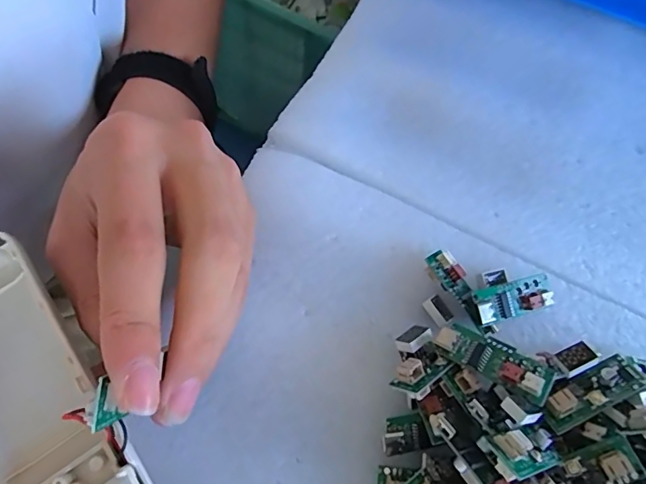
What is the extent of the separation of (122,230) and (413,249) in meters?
0.120

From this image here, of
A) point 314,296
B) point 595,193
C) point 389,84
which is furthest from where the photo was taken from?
point 389,84

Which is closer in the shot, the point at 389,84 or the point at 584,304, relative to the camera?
the point at 584,304

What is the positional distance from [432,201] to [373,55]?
0.099 metres

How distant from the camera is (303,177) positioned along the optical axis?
0.728 ft

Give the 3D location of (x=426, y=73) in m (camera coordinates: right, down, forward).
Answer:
(0.055, -0.090, 0.258)

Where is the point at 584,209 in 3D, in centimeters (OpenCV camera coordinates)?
(12.1, -1.5, 22.4)

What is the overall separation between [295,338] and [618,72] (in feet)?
0.746

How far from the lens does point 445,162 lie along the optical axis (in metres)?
0.229

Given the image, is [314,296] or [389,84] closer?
[314,296]

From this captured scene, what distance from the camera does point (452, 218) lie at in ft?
0.712

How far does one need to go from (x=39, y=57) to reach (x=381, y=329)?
189 mm

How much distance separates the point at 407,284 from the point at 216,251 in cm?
9.1

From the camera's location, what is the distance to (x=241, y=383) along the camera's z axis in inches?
7.22

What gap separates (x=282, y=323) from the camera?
19.6 centimetres

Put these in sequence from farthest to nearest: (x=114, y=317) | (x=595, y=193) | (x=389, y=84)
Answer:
(x=389, y=84) → (x=595, y=193) → (x=114, y=317)

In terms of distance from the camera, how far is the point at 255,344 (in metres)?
0.190

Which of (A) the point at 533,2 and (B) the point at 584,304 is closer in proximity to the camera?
(B) the point at 584,304

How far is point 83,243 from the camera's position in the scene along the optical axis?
170mm

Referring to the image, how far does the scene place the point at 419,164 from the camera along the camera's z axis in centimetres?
22.7

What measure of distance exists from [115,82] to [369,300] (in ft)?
0.569

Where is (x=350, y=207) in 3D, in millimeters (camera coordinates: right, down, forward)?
(12, -15, 215)

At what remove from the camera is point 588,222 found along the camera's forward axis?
0.728 feet
